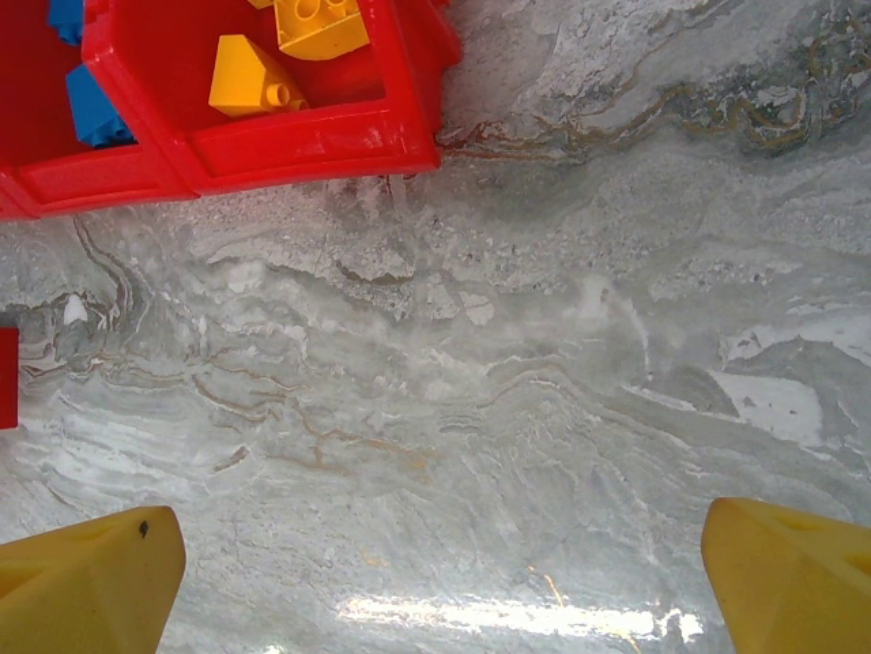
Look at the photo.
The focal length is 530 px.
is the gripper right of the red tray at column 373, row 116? yes
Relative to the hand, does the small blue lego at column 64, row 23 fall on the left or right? left
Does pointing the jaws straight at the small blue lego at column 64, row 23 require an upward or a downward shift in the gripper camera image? up
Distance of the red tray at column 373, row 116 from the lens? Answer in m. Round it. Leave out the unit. 0.19
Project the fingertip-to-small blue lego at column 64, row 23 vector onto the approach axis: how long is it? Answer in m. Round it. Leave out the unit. 0.25
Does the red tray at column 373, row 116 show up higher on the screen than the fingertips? yes
